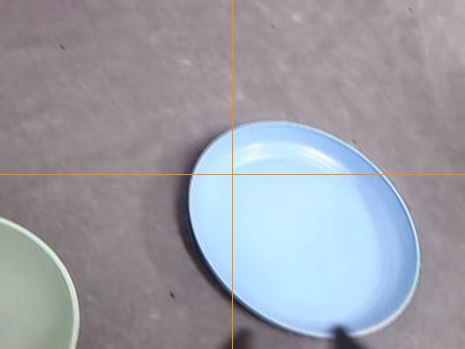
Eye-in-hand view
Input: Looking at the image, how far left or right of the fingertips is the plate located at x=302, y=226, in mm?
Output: Right 6 mm.
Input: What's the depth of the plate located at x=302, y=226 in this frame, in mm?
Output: 505 mm.
